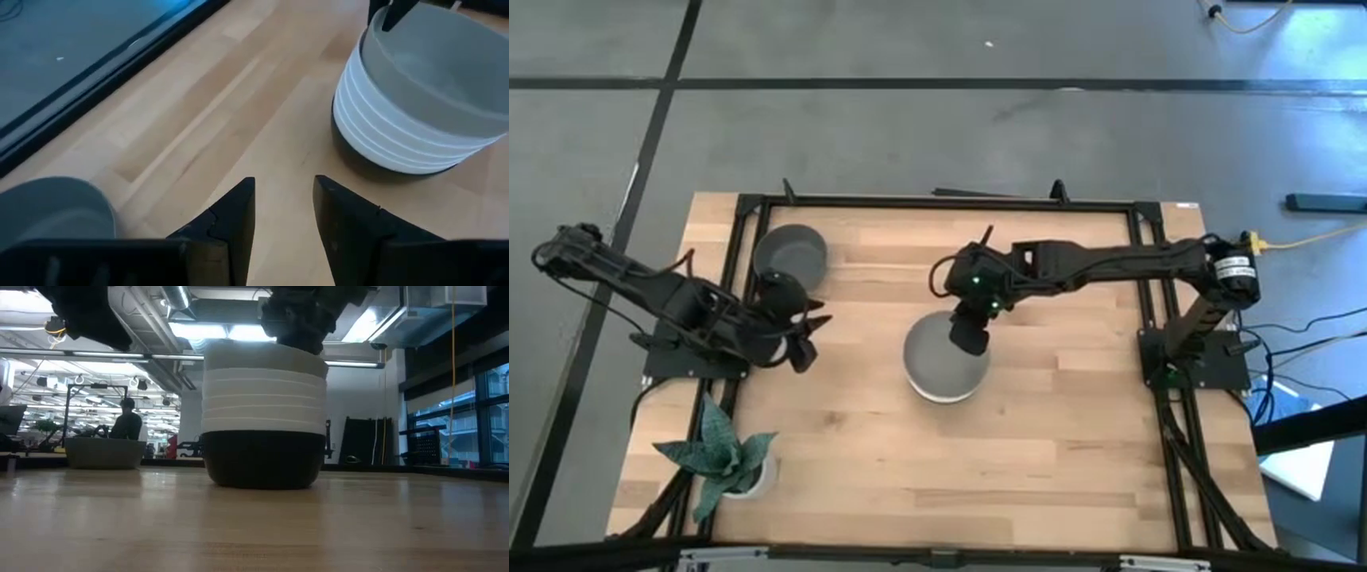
State the gripper-frame displacement from the fingertips to the lone grey bowl located at (47,210). Use centimetres.
The fingertips need to go 24.2 cm to the left, 11.0 cm down and 14.4 cm forward.
What forward advance puts the fingertips level with the white bowls located at (398,147)? Use centimetres.
About 13.7 cm.
left/right distance from the fingertips to the white bowls located at (398,147)
Use centimetres.
Maybe 12.7 cm to the right.
